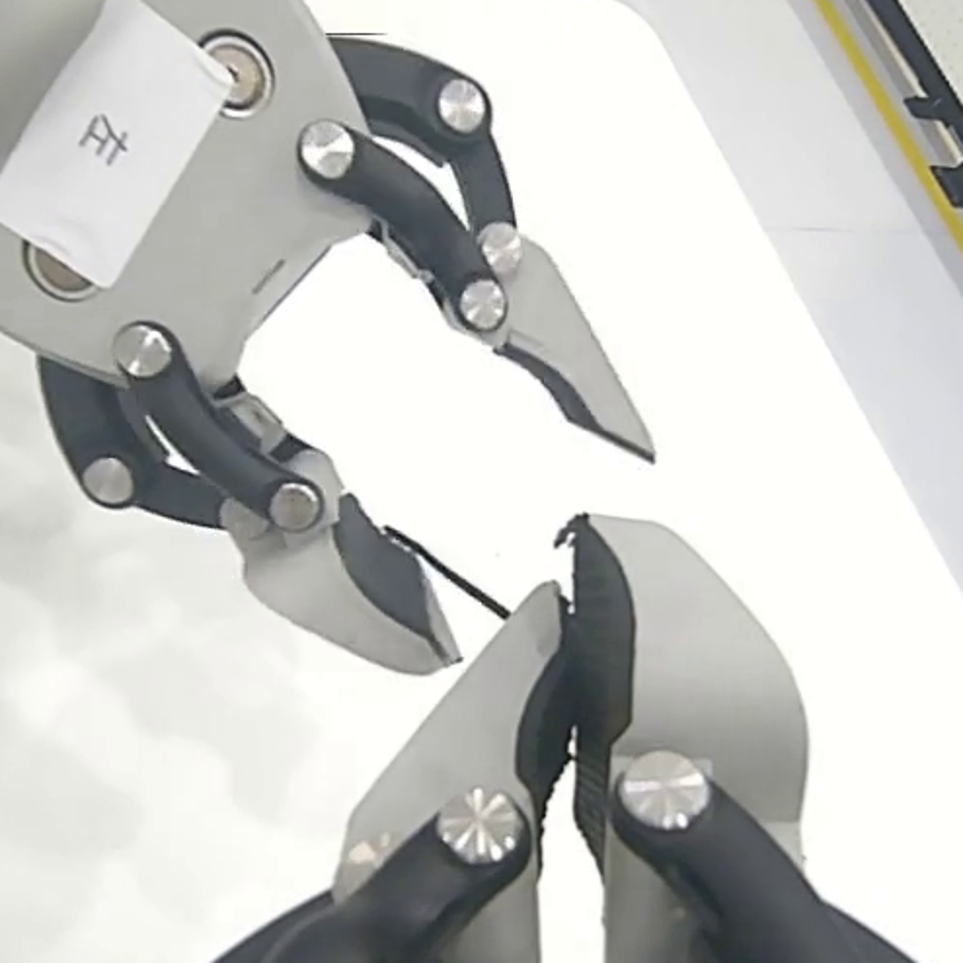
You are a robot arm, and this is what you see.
The white printed label at (102, 151): how long?
a. 2.1 centimeters
b. 12.8 centimeters
c. 3.9 centimeters
d. 7.0 centimeters
-> c
What is the distance between the camera and the white printed label at (102, 151)?
a. 6.7 centimeters
b. 3.4 centimeters
c. 1.7 centimeters
d. 13.3 centimeters
-> d
